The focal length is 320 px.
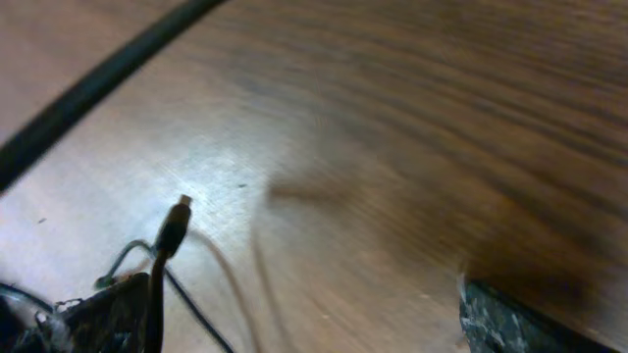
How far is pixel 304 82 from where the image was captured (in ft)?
0.40

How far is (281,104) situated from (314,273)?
69mm

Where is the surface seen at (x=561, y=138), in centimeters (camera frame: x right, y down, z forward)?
(6.6, -1.0, 8.3)

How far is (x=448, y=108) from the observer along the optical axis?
0.315 feet

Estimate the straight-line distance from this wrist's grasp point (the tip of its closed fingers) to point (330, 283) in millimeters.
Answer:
31

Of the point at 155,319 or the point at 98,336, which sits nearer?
the point at 98,336

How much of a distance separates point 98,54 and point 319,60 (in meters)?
0.16

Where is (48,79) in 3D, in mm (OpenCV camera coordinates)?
(-190, -69, 229)

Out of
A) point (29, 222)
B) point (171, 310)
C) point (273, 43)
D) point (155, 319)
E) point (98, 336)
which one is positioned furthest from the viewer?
point (29, 222)

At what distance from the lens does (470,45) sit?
0.300 feet

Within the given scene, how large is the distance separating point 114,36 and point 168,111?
64mm

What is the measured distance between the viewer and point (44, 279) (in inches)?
10.56

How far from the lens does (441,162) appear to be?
0.323 ft

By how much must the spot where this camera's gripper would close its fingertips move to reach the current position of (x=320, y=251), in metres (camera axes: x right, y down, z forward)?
(0.004, -0.005, 0.029)

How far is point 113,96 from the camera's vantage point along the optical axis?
0.19 meters

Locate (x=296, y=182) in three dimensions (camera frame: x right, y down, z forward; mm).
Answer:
(-6, 3, 127)

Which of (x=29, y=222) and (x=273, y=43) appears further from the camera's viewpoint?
(x=29, y=222)

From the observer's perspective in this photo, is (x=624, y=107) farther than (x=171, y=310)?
No

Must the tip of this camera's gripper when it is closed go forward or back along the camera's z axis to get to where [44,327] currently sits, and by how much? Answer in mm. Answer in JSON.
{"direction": "back", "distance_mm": 34}

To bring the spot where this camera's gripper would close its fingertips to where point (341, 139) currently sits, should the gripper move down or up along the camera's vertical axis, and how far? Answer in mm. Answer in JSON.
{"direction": "up", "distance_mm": 48}

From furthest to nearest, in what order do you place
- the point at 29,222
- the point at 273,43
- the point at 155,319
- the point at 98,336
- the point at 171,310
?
the point at 29,222
the point at 171,310
the point at 273,43
the point at 155,319
the point at 98,336

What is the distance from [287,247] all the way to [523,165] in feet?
0.29

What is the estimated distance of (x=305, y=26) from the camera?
0.12 m

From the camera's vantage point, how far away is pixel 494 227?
0.09 metres

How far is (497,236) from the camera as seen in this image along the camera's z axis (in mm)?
93

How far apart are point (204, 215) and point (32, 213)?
214 millimetres

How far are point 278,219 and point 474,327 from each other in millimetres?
79
